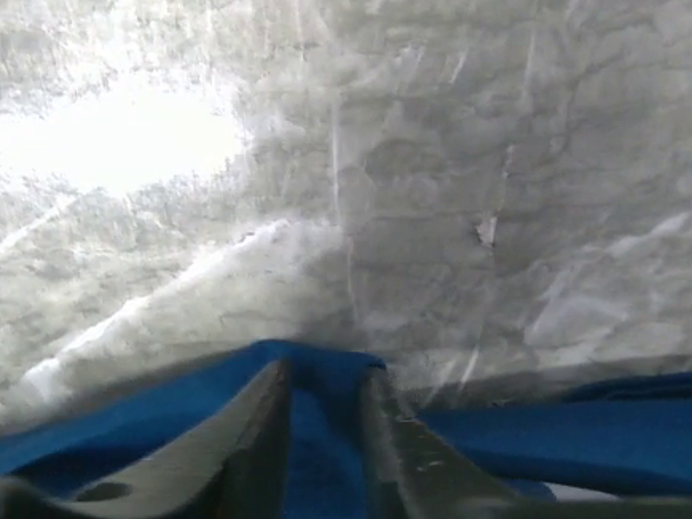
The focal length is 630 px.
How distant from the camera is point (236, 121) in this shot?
13.0cm

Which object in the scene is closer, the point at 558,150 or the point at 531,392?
the point at 558,150

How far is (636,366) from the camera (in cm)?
16.3

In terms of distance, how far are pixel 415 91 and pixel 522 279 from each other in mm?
53

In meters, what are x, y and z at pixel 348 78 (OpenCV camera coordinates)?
(0.001, -0.036, 0.126)

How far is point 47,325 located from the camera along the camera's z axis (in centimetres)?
15.5

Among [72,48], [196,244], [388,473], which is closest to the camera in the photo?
[388,473]

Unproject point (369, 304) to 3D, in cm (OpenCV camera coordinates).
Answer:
(0.6, 1.1, 15.3)

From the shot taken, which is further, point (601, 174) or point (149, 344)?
point (149, 344)

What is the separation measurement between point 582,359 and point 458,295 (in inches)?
1.59

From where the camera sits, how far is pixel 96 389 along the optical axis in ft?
0.543

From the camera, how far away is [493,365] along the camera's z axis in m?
0.163

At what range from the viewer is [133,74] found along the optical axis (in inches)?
4.92

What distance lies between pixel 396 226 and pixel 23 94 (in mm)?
82

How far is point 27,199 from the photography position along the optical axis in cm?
13.8

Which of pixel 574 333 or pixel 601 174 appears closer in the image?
pixel 601 174

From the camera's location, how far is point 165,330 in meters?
0.156

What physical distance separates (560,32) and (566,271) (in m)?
0.055

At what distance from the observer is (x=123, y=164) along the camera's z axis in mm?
134

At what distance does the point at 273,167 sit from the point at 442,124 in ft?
0.120

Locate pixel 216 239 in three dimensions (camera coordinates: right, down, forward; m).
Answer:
(-0.030, -0.004, 0.143)

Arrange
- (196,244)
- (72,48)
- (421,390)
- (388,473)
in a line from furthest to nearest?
(421,390)
(196,244)
(72,48)
(388,473)

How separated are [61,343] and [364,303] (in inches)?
3.07
